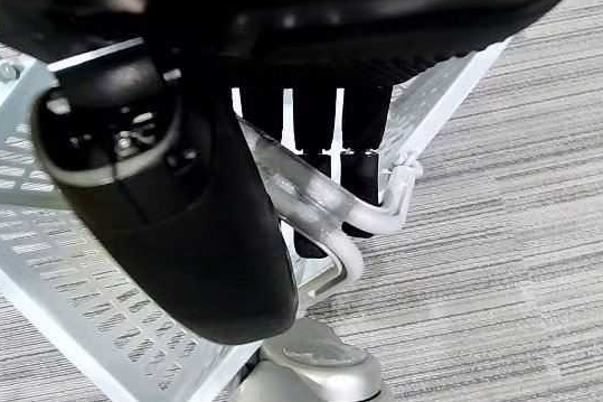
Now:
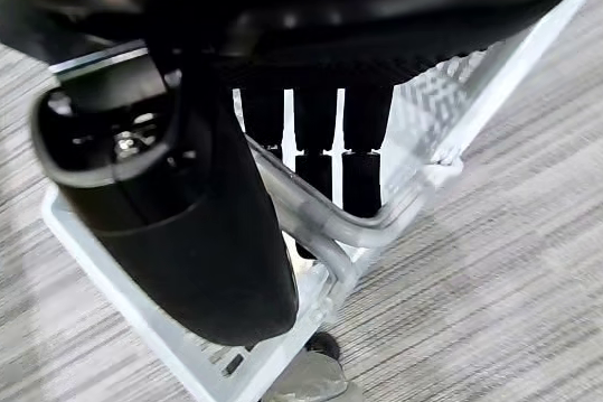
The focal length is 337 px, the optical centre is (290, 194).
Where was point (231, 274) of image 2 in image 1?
on the gripper
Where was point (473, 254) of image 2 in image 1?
[474, 269]
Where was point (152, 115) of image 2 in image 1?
on the gripper
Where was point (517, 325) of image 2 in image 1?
[489, 349]
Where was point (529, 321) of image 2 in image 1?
[502, 349]
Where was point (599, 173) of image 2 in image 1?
out of view
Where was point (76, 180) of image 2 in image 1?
on the gripper
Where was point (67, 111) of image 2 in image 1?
on the gripper
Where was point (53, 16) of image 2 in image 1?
on the gripper
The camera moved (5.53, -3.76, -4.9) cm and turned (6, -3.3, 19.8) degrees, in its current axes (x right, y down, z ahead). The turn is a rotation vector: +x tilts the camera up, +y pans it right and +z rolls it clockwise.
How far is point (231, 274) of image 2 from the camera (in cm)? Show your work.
Match in image 1: it moves with the camera, so can't triangulate
Depth by eye: about 7.4 cm
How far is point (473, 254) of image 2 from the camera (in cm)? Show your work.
Match in image 1: (474, 269)
Lens distortion: small
Corrected for the turn = (474, 269) rotated by (-6, 3.3, -19.8) degrees = (525, 235)
Shift in x = 525 - 473 = 52 px
Pixels from centre = 525 - 290 = 235 px
Depth = (focal length * move right - pixels from centre * move ahead) / shift = (337 * 5.53 - 235 * (-4.9)) / 52 = (1863.61 - (-1151.5)) / 52 = 3015.11 / 52 = 58.0 cm
